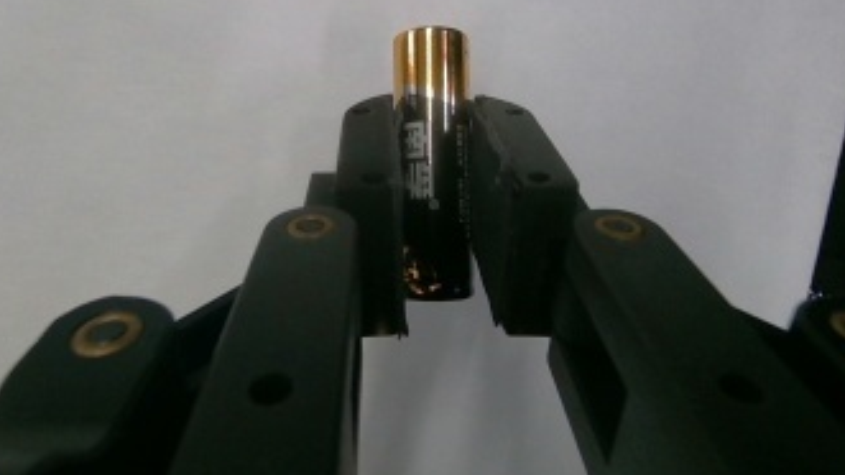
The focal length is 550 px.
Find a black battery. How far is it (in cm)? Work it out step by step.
Position in the image: (432, 162)
Edges: (431, 26), (431, 300)
Apparent size = 300 − 26 = 274 px
True size ≈ 5.4 cm
Depth = focal length × true size ÷ apparent size = 550 × 5.4 ÷ 274 = 10.8 cm
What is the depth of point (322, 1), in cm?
13.9
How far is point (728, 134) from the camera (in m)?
0.140
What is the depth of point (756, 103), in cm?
14.1
